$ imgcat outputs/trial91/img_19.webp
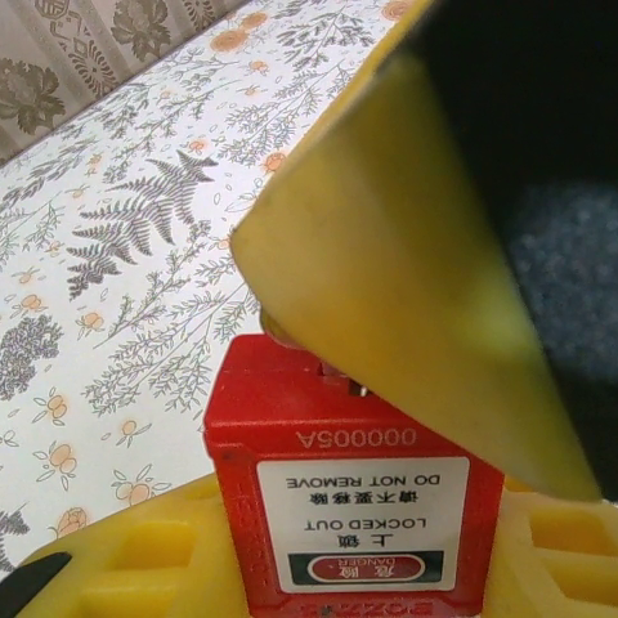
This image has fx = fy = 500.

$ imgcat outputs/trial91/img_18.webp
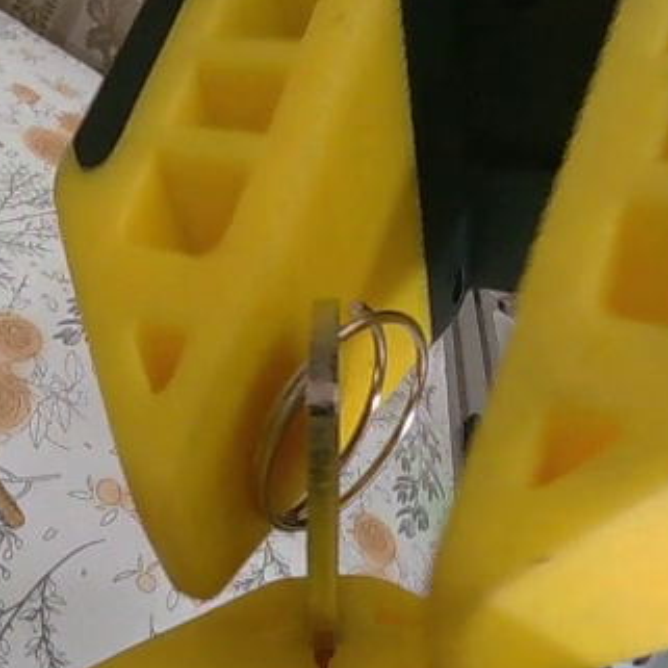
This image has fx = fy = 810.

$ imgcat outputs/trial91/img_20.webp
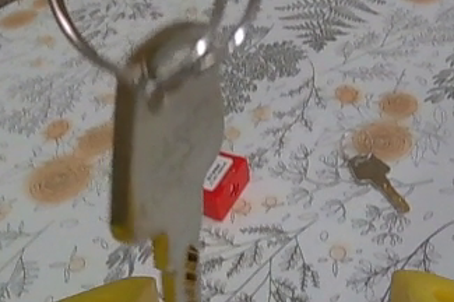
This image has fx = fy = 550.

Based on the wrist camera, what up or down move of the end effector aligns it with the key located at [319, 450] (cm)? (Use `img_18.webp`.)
3.3cm up
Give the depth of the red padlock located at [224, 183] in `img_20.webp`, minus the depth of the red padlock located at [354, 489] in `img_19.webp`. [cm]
25.8cm
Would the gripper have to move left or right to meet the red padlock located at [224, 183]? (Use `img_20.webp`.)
left
